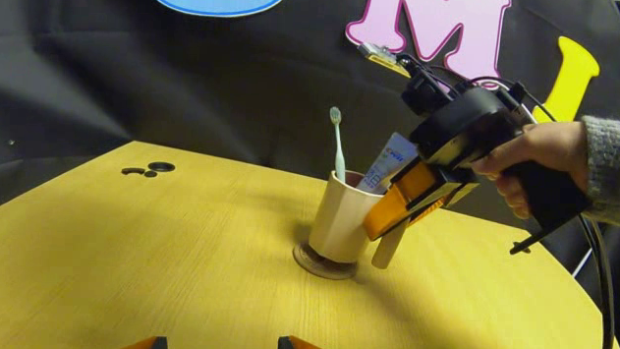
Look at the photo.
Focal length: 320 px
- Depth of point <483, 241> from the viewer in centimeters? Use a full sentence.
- Seen from the camera, point <483, 241> lies at a depth of 63.2 cm.
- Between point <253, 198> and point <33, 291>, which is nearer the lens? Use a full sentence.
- In the depth comparison of point <33, 291> and point <253, 198>, the closer one is point <33, 291>.
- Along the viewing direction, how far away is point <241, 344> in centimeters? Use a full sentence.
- From where the picture was taken, point <241, 344> is about 22.4 cm away.
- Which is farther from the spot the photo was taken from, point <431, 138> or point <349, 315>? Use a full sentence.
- Comparing point <349, 315> and point <431, 138>, the more distant object is point <349, 315>.
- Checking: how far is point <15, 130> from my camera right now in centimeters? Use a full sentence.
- From where the picture was taken, point <15, 130> is about 47.0 cm away.
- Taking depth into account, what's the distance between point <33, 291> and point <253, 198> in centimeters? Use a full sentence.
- The actual distance between point <33, 291> and point <253, 198> is close to 40.0 cm.
